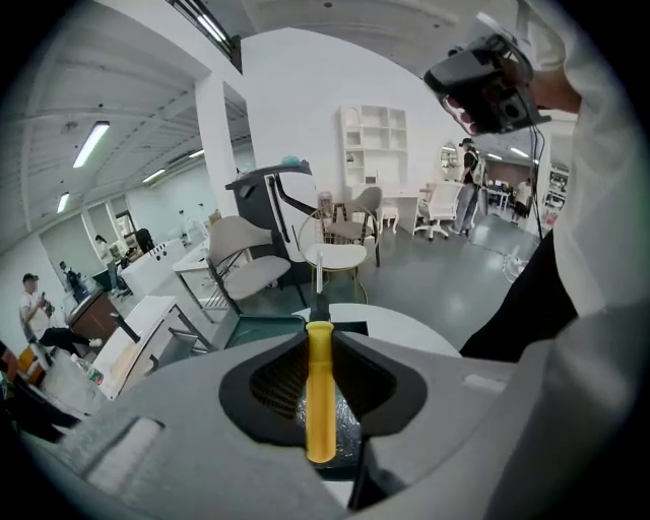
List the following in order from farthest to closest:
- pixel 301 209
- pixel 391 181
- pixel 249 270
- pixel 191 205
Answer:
pixel 191 205
pixel 391 181
pixel 301 209
pixel 249 270

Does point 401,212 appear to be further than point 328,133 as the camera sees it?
Yes

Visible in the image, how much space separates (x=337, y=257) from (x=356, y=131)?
6.665 ft

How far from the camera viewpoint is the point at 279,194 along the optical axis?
1.103m

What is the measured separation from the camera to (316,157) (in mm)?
2136

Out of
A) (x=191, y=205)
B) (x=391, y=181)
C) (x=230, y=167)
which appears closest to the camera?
(x=230, y=167)

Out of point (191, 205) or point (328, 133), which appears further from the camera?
point (191, 205)

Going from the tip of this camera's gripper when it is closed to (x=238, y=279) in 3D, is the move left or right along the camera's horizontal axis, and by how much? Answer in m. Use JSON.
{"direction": "left", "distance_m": 0.547}

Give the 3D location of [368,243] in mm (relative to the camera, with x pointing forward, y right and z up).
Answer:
(2056, 648, 191)

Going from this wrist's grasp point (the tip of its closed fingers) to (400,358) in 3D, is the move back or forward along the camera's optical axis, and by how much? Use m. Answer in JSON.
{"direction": "back", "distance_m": 0.045}

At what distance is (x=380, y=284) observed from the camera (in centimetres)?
140.3

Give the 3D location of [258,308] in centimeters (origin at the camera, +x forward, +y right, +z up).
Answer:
(129.4, -56.7, -46.5)

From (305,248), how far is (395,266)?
40.81 inches

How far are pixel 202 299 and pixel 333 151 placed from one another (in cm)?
285.2

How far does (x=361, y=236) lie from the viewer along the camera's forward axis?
128.4cm

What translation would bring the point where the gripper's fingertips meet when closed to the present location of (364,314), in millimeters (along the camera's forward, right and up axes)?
(237, 95, -84)

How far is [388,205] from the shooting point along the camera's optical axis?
209.9cm

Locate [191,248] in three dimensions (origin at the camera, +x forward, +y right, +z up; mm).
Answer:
(3847, -3944, 264)

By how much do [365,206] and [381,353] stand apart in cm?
145.7

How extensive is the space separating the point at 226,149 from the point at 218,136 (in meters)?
0.171

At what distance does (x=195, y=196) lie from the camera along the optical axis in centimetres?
435.5

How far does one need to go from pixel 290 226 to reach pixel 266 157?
1687 mm

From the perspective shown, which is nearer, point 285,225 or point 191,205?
point 285,225

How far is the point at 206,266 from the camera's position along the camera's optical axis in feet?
3.607

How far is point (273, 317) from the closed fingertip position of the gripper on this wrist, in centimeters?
20.7

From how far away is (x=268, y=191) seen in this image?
108.1 centimetres

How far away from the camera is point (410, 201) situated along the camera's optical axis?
200.2 centimetres
